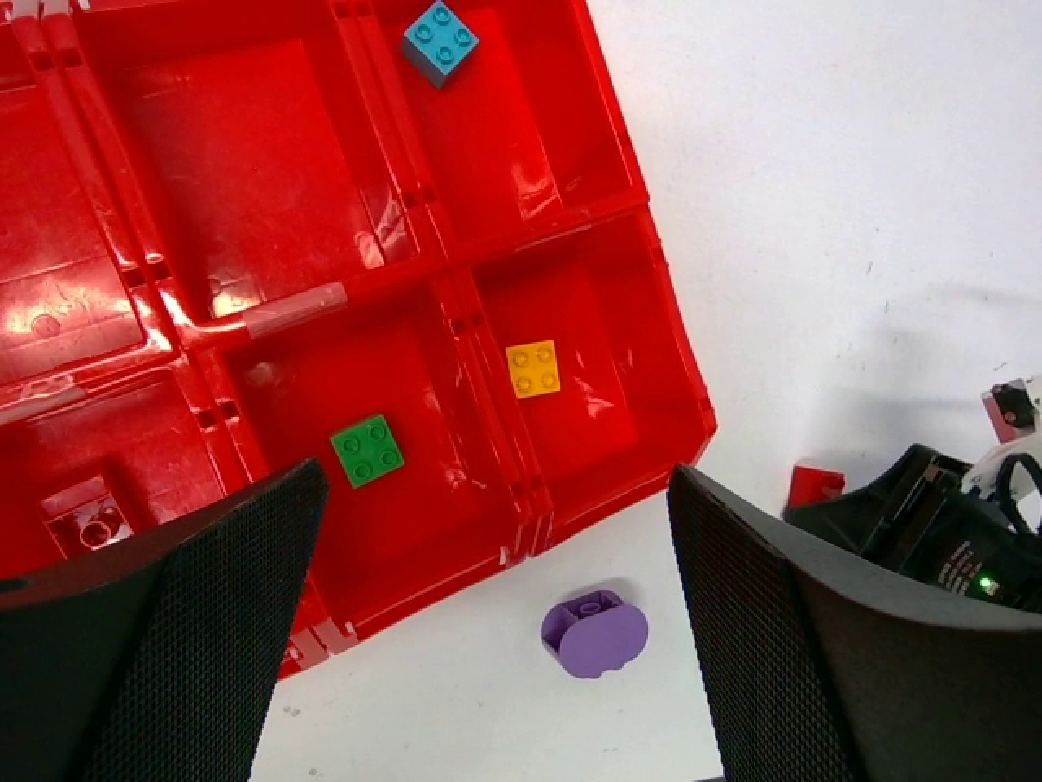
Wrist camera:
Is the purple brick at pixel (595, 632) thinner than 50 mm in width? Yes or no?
no
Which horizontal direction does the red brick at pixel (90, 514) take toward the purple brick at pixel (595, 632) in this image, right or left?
right
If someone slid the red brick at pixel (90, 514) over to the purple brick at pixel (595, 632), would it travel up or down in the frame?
down
